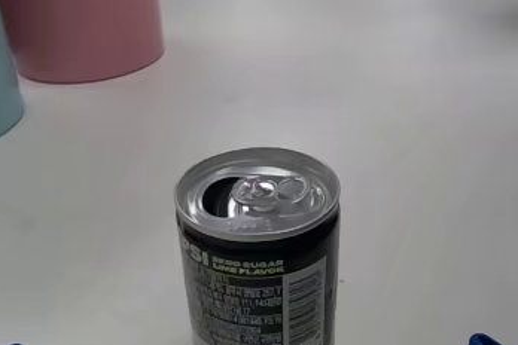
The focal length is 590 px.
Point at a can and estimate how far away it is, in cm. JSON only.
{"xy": [259, 253], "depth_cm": 16.7}
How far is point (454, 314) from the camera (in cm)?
27.6
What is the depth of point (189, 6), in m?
0.743
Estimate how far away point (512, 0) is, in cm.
70.2
